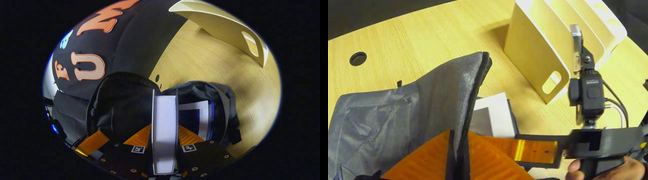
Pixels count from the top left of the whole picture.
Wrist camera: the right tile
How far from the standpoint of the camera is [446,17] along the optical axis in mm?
593

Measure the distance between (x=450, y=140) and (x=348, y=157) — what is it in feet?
1.049

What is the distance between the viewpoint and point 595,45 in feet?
1.460

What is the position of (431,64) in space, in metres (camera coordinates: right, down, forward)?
(-0.152, -0.076, 0.487)

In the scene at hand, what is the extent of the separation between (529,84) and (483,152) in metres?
0.413

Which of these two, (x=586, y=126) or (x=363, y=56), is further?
(x=363, y=56)

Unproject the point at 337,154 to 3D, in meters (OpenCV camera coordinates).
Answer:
(-0.297, 0.174, 0.279)

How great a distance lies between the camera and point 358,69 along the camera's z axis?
43.3 cm

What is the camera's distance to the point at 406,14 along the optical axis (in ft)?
1.845

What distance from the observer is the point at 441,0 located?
0.603 metres

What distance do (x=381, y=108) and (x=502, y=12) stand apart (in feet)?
1.843

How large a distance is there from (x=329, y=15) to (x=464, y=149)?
595mm

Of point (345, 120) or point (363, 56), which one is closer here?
point (345, 120)

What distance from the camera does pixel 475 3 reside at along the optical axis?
662 millimetres

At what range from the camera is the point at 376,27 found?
521mm

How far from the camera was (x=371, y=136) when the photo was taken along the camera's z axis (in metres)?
0.330

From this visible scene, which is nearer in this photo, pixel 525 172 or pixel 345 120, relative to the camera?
pixel 525 172
